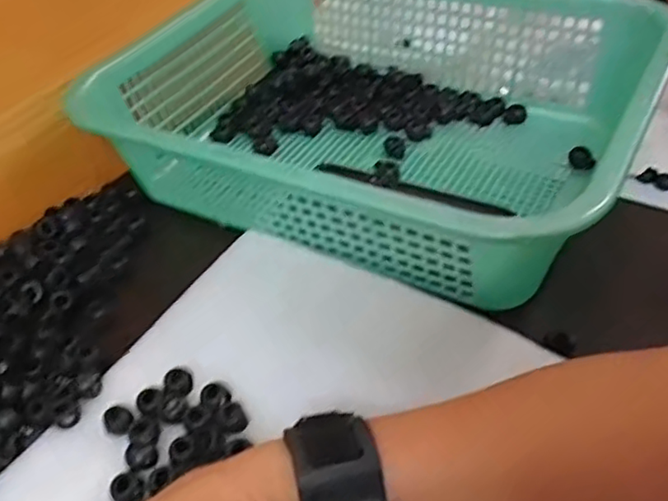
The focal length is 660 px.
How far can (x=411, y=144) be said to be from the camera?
558 mm

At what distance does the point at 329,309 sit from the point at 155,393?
0.381 ft

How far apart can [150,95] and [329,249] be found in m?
0.224

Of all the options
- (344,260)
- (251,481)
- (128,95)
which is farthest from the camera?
(128,95)

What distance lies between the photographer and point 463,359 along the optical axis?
0.377 metres

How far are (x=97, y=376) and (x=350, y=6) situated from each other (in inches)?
16.44

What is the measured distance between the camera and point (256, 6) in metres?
0.625

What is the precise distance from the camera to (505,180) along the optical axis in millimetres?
515

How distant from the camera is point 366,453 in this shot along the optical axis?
26.5 cm

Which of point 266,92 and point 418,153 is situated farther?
point 266,92

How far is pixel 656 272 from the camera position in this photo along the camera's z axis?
456 millimetres

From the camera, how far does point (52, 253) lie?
47.7 cm

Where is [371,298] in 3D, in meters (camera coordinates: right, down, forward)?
(0.024, 0.030, 0.412)

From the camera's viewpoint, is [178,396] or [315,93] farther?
[315,93]

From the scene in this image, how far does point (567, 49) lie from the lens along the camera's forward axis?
545 millimetres

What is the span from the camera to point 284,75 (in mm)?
631

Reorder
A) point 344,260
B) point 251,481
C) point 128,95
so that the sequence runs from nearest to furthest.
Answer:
1. point 251,481
2. point 344,260
3. point 128,95

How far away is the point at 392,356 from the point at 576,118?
29.6 centimetres

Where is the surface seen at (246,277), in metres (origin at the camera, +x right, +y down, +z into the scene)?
(-0.059, 0.018, 0.445)

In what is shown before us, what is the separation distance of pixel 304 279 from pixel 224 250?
8.2cm

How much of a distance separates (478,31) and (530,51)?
0.050 meters

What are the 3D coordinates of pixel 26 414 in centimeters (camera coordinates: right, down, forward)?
(-18.5, 9.8, 39.3)

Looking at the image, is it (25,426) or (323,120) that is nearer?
(25,426)
